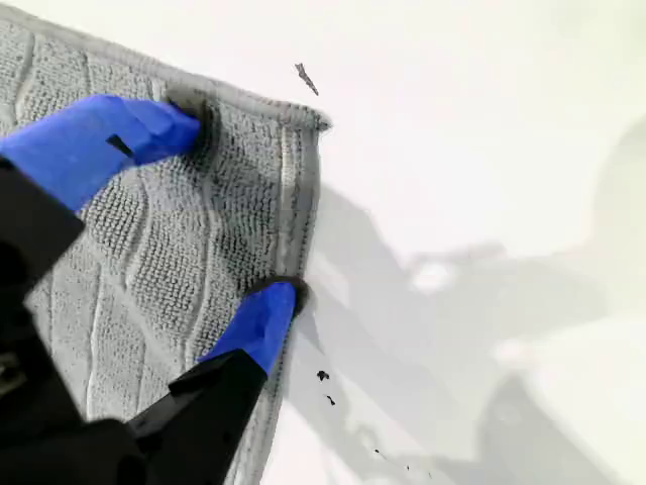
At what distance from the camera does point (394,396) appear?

14.3 cm.

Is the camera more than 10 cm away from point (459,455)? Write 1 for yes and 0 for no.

1

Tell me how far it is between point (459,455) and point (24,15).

21.2 cm.

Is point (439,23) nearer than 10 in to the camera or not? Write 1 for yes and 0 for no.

1

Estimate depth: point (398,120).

12.2 cm.

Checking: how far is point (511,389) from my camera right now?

12.8 cm.

